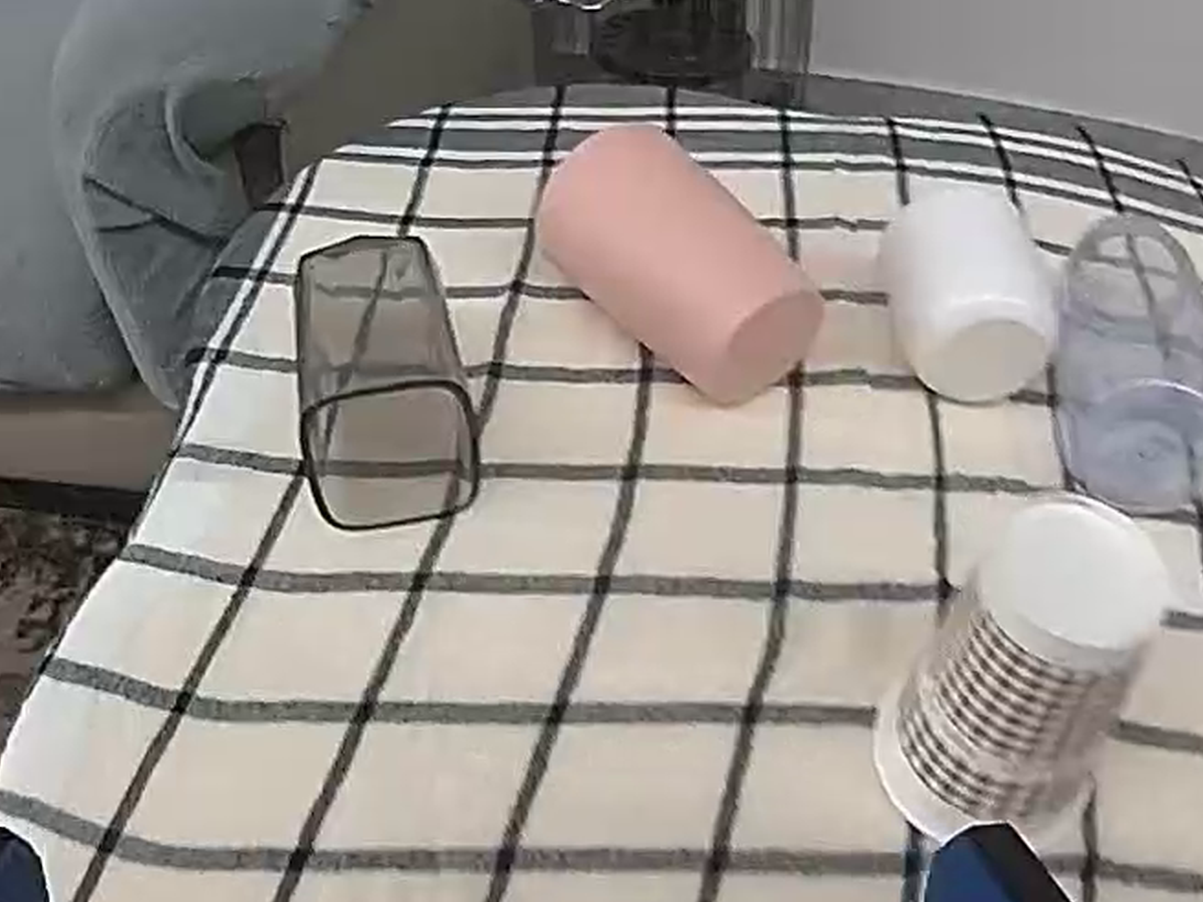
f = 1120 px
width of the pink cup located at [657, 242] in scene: 6.8 centimetres.
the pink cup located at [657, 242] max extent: 12.1 centimetres.
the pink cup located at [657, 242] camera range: 41.4 centimetres.
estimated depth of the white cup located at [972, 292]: 38.7 centimetres.
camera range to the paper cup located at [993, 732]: 27.7 centimetres.
